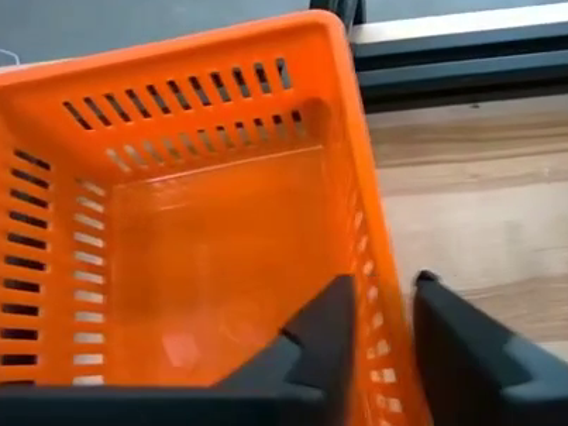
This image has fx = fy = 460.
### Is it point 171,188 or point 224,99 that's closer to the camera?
point 224,99

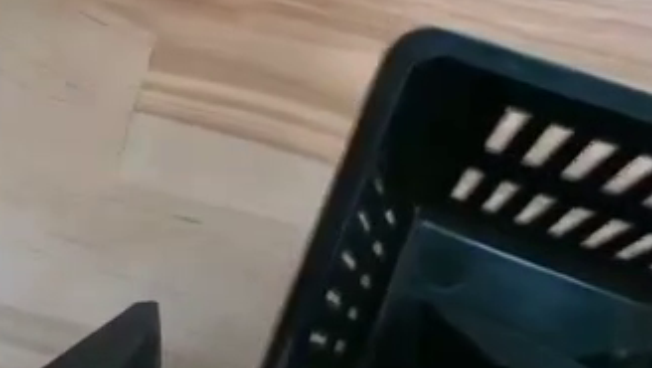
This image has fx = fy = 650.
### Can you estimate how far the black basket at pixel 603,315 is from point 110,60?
about 12.5 centimeters

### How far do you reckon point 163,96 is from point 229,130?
about 1.9 centimeters

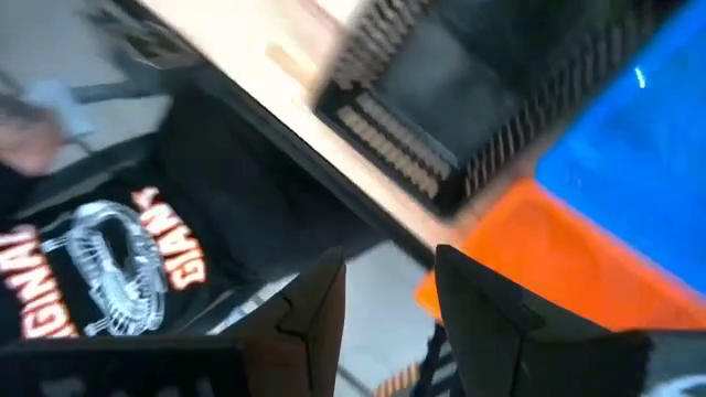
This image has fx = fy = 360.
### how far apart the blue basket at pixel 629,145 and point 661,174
about 2.5 centimeters

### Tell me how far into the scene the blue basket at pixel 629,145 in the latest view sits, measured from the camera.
about 20.1 centimeters

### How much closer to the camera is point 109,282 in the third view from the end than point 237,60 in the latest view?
13.0 centimeters

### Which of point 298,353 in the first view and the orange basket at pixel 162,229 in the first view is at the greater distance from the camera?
the orange basket at pixel 162,229 in the first view

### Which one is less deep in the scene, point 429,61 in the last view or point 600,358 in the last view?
point 600,358 in the last view

